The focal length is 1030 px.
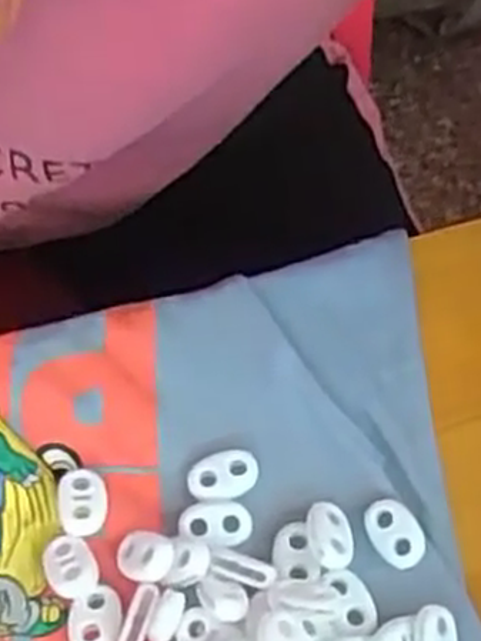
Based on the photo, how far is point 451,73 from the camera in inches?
40.74

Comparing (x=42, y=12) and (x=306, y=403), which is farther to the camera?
(x=306, y=403)

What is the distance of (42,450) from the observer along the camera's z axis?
0.336m

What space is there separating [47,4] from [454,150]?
0.781 meters

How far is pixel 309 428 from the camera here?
1.094 feet

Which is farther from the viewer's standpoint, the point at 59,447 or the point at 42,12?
the point at 59,447

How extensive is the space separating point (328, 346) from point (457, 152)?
0.712 meters

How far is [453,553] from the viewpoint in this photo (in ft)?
1.030

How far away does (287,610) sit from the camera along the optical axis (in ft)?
0.953

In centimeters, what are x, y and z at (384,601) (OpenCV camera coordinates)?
(4.4, 8.6, 30.7)

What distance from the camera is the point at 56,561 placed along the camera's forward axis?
1.025ft

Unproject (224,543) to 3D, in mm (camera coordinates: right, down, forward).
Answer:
(-5, 69, 317)

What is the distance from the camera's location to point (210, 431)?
13.20 inches

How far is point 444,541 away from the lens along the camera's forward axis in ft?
1.033

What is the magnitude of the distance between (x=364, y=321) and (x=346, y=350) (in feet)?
0.043

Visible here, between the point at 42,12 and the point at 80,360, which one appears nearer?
the point at 42,12

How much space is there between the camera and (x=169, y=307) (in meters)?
0.358

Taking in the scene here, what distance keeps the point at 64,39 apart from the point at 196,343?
4.25 inches

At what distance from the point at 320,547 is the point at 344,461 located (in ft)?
0.105

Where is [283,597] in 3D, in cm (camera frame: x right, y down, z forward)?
(1.3, 8.2, 29.8)
